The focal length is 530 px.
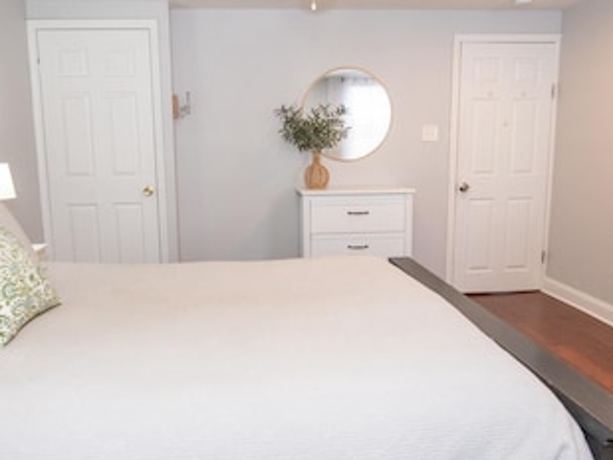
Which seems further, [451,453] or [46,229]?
[46,229]

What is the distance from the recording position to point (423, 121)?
14.1 feet

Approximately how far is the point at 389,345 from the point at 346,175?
2.92m

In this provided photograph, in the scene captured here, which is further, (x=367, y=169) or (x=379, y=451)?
(x=367, y=169)

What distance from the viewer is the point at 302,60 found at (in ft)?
13.5

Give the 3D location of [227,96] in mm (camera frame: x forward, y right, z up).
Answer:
(4069, -620, 1039)

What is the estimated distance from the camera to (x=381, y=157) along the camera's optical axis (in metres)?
4.30

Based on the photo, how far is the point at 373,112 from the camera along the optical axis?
13.9ft

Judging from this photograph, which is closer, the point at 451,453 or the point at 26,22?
the point at 451,453

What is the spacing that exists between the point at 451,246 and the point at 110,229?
2723mm

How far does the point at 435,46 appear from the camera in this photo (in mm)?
4210

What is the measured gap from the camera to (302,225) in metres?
3.91

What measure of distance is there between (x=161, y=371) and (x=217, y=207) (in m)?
2.95

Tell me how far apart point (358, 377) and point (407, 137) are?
3.28m

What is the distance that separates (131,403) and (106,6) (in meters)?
3.27

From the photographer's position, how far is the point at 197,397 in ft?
3.97

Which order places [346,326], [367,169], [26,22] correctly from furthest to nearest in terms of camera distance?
[367,169]
[26,22]
[346,326]

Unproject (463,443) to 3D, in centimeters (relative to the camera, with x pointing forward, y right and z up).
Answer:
(122, 36, -49)

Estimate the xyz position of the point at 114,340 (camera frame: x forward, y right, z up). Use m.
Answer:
(1.49, -0.55, -0.31)

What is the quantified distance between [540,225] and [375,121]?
1641 millimetres

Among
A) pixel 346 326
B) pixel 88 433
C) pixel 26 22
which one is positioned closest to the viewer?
pixel 88 433

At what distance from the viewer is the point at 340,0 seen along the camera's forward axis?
12.5ft

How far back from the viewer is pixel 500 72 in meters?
4.27
